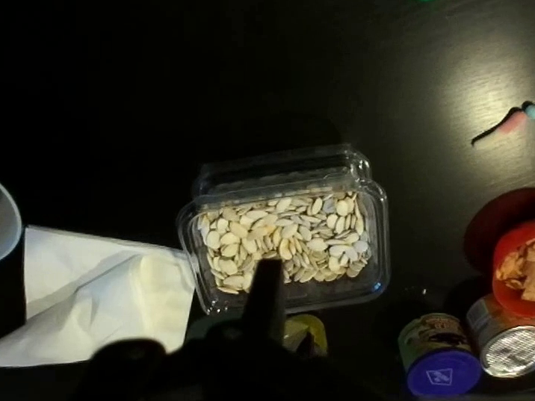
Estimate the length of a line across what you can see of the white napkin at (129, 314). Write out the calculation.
Physical span ≈ 16.6 cm
Edge pixels: (26, 298), (186, 323)
Apparent span = √((186 - 26)² + (323 - 298)²) = 162 px
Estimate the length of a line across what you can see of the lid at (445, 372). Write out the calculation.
Physical span ≈ 8.6 cm
Edge pixels: (408, 372), (481, 372)
Apparent span = 481 - 408 = 73 px
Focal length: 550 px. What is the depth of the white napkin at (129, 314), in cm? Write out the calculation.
Depth = focal length × physical span / apparent span = 550 × 16.6 / 162 = 56.4 cm
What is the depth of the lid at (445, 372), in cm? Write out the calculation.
Depth = focal length × physical span / apparent span = 550 × 8.6 / 73 = 64.8 cm
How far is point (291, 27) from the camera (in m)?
0.450
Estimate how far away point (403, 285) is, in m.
0.627
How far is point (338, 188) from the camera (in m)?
0.482
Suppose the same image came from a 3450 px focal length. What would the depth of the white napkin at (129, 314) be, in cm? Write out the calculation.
Depth = focal length × physical span / apparent span = 3450 × 16.6 / 162 = 353.5 cm
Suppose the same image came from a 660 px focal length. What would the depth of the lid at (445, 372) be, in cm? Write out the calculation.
Depth = focal length × physical span / apparent span = 660 × 8.6 / 73 = 77.8 cm
